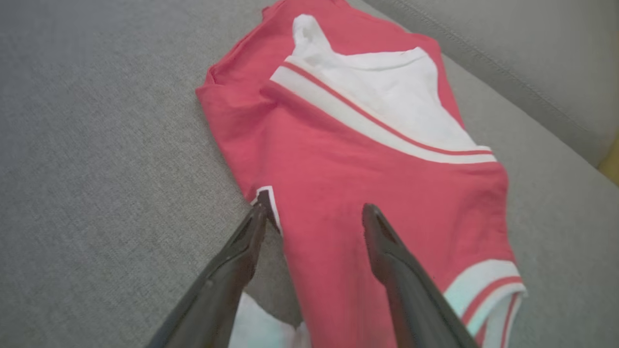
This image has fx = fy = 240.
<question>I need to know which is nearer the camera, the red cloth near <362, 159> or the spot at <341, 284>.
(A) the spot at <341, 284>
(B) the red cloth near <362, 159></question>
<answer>(A)</answer>
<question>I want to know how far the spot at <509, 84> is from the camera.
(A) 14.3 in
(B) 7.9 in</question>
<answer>(A)</answer>
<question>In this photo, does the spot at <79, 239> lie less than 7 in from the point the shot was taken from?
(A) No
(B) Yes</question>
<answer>(B)</answer>
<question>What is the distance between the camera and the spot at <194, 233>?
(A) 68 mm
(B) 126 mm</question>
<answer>(B)</answer>
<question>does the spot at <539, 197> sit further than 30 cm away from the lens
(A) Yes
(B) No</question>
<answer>(B)</answer>
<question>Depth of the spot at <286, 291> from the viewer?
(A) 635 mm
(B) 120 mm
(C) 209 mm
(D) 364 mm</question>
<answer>(B)</answer>
